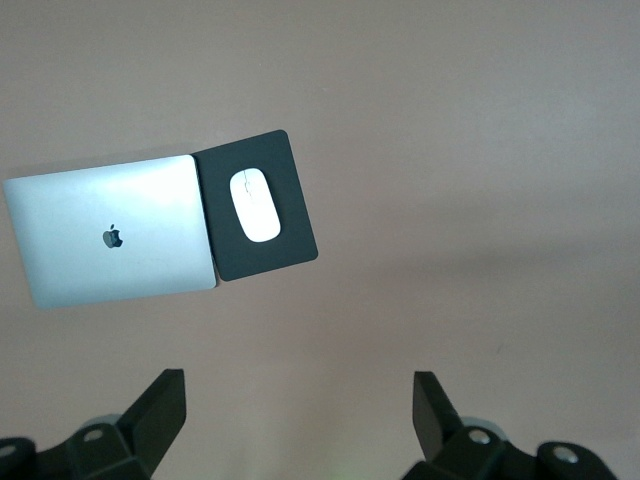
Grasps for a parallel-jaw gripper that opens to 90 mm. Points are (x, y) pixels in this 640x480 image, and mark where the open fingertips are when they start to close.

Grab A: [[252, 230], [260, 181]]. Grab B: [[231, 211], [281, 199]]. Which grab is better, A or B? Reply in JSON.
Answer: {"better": "B", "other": "too_narrow"}

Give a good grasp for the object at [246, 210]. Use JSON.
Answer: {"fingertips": [[233, 213], [279, 198]]}

